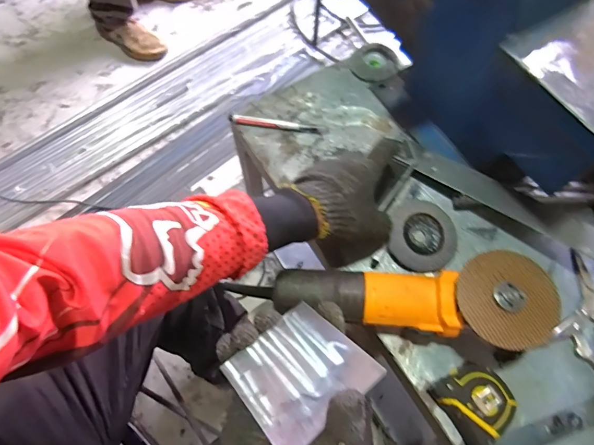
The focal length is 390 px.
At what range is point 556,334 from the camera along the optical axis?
18.16 inches

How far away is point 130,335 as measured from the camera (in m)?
0.492

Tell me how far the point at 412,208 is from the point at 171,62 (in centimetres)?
108.7

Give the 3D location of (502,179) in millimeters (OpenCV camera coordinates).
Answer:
(281, -59, 531)

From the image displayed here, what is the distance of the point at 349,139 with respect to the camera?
0.568 meters

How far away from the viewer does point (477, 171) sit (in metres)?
0.535

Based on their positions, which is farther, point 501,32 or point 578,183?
point 578,183

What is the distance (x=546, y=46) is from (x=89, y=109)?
4.040 ft

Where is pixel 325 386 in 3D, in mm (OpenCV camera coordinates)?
(23, 131, 311)

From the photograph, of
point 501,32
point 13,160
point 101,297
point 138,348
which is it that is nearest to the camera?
point 101,297

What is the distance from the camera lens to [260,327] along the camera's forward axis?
1.224 feet

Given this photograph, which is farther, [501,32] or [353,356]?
[501,32]

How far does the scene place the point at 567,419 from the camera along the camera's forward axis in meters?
0.431

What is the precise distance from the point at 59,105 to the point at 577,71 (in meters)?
1.354

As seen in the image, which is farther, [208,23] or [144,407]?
[208,23]

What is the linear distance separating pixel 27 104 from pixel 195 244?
1.243m

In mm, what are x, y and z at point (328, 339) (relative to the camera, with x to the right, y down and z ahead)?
(28, 104, 346)

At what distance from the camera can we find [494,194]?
523 mm

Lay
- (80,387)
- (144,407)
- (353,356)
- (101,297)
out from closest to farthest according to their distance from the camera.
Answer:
(101,297), (353,356), (80,387), (144,407)

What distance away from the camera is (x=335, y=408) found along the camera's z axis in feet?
0.911

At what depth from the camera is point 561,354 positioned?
456 millimetres

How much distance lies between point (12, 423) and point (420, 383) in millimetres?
434

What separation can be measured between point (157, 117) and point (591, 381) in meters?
1.194
